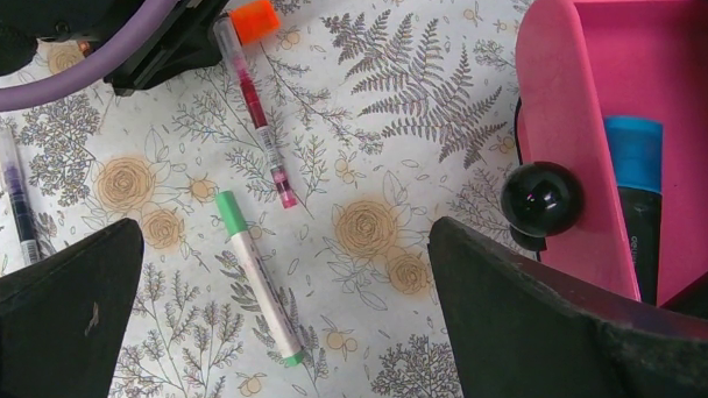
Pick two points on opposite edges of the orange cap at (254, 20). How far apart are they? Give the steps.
Actual span ~ 3.2 cm
Endpoints: (235, 29), (275, 11)
Span in pixels = sqrt((275 - 235)**2 + (29 - 11)**2) = 44 px
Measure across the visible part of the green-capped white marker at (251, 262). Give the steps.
Actual span ~ 12.2 cm
Endpoints: (220, 193), (297, 364)
Span in pixels = sqrt((297 - 220)**2 + (364 - 193)**2) = 188 px
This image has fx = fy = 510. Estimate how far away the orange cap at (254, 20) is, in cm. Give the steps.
Depth = focal length * actual span / span in pixels = 510 * 3.2 / 44 = 37.1 cm
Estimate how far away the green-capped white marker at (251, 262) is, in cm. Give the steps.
Depth = focal length * actual span / span in pixels = 510 * 12.2 / 188 = 33.1 cm
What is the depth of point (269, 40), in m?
0.38
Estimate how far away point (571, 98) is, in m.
0.20
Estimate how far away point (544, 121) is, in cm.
22.2
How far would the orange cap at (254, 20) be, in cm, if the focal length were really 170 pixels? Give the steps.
Depth = focal length * actual span / span in pixels = 170 * 3.2 / 44 = 12.4 cm
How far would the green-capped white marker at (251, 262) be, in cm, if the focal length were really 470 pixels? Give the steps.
Depth = focal length * actual span / span in pixels = 470 * 12.2 / 188 = 30.5 cm
